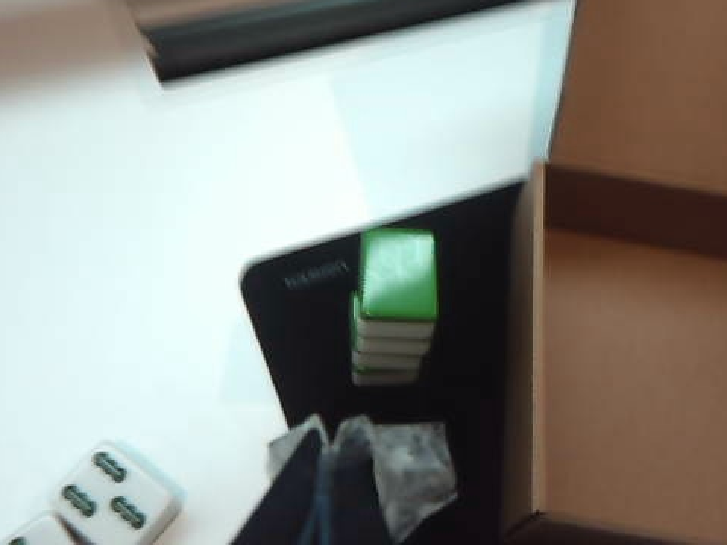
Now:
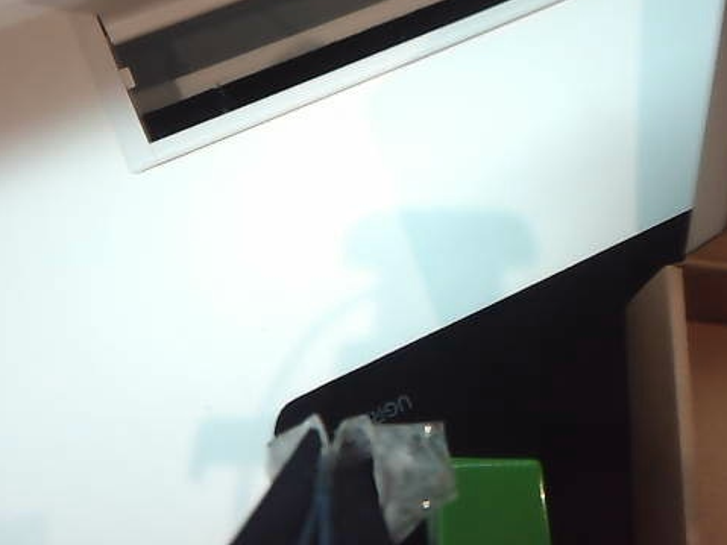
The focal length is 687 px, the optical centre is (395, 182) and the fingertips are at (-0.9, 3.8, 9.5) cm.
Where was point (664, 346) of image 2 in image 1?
[529, 217]
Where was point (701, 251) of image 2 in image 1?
[555, 146]
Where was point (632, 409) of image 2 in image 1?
[509, 282]
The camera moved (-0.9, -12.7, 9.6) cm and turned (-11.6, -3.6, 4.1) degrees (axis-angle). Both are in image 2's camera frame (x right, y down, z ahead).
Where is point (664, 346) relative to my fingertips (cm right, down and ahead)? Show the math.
Same point in image 1: (529, 217)
Lens distortion: small
Corrected for the turn = (529, 217) rotated by (11.6, 3.6, -4.1) degrees = (574, 65)
Disparity in y = 65 − 346 = -281 px
Pixels from centre = 65 − 182 = -117 px
Depth = (focal length × move down − pixels from centre × move ahead) / disparity = (687 × (-12.7) − (-117) × 9.6) / (-281) = (-8724.9 − (-1123.2)) / (-281) = -7601.7 / (-281) = 27.1 cm
Right of the camera = (x − centre x) × depth / focal length = (664 − 395) × 27.1 / 687 = 10.6 cm
Down from the camera = (y − centre y) × depth / focal length = (346 − 182) × 27.1 / 687 = 6.5 cm
Offset = (right, down, depth) − fingertips = (10.6, 6.5, 27.1) − (-0.9, 3.8, 9.5) = (11.5, 2.7, 17.6) cm
Is that point where the fingertips would close? no
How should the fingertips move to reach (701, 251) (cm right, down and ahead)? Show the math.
Same point in image 1: (555, 146)
Lens distortion: small
Corrected for the turn = (555, 146) rotated by (11.6, 3.6, -4.1) degrees = (599, -13)
Disparity in y = -13 − 251 = -264 px
Pixels from centre = -13 − 182 = -195 px
Depth = (focal length × move down − pixels from centre × move ahead) / disparity = (687 × (-12.7) − (-195) × 9.6) / (-264) = (-8724.9 − (-1872)) / (-264) = -6852.9 / (-264) = 26.0 cm
Right of the camera = (x − centre x) × depth / focal length = (701 − 395) × 26.0 / 687 = 11.6 cm
Down from the camera = (y − centre y) × depth / focal length = (251 − 182) × 26.0 / 687 = 2.6 cm
Offset = (right, down, depth) − fingertips = (11.6, 2.6, 26.0) − (-0.9, 3.8, 9.5) = (12.5, -1.2, 16.5) cm
Is that point where the fingertips would close? no
